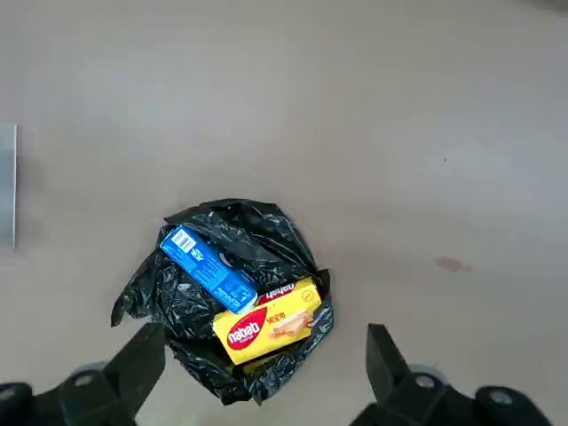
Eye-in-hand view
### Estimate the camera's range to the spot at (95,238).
63.4cm

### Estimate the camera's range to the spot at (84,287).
65.2cm

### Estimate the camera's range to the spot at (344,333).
66.3cm

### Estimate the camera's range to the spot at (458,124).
58.6cm

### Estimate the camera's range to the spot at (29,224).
63.0cm

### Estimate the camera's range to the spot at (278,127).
59.1cm

